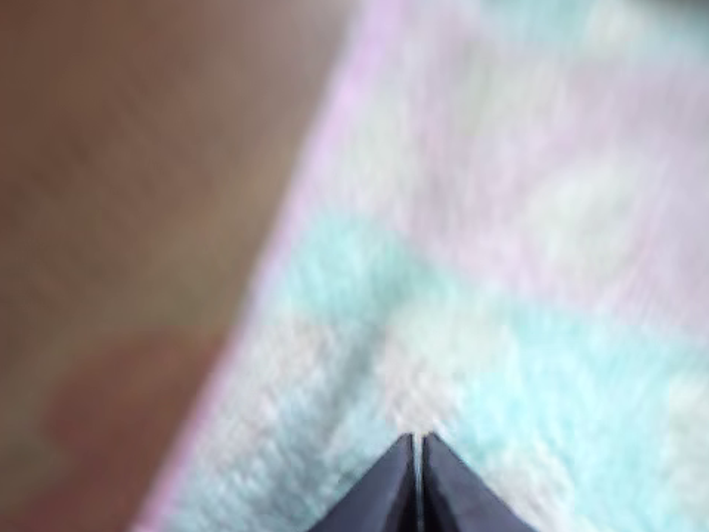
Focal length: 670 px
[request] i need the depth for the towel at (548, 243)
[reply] I'd say 17.6 centimetres.
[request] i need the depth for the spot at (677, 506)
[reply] I'd say 14.5 centimetres.
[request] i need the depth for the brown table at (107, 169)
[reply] I'd say 18.8 centimetres.
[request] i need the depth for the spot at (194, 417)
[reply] I'd say 15.8 centimetres.
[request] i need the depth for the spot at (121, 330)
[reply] I'd say 16.7 centimetres.
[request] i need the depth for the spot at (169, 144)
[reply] I'd say 19.2 centimetres.
